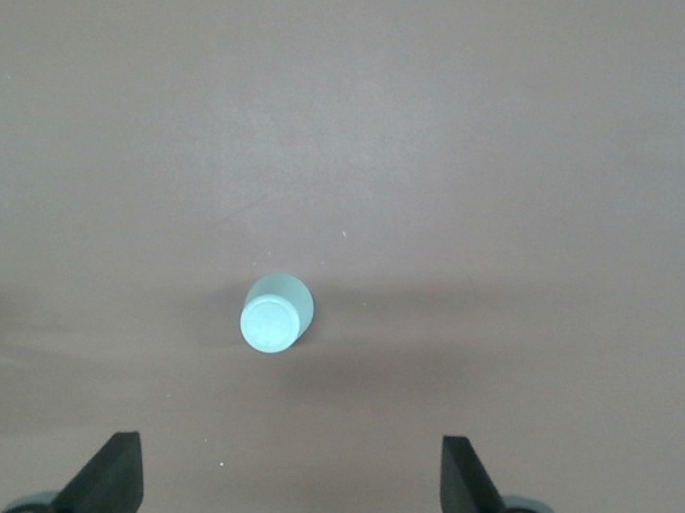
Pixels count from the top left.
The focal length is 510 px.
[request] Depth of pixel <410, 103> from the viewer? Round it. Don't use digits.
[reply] Fifty-four centimetres.
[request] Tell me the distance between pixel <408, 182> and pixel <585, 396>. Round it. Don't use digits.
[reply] Thirty-one centimetres.
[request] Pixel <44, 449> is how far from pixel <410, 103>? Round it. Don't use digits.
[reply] Fifty-seven centimetres.
